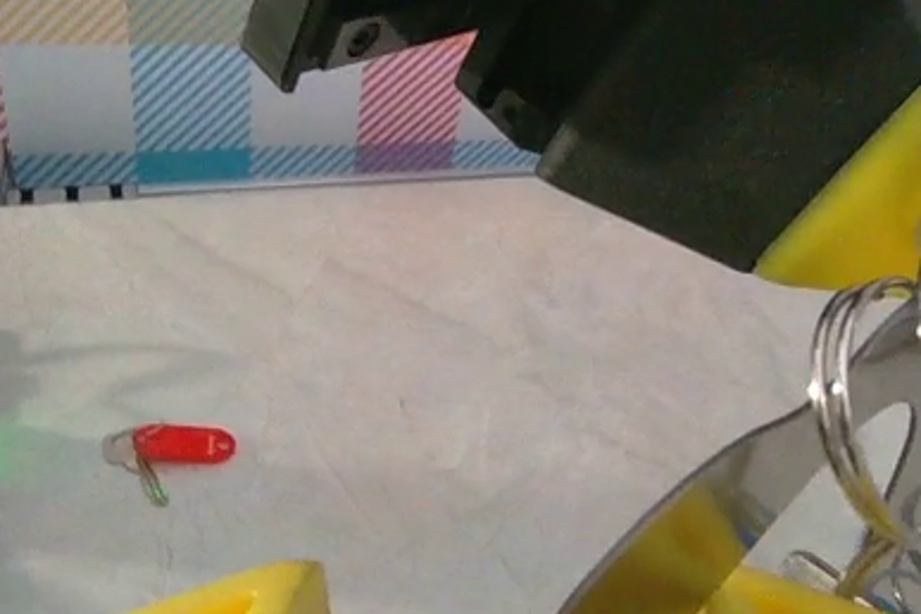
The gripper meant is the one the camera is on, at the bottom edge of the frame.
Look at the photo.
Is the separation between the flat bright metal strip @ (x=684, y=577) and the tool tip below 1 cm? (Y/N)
N
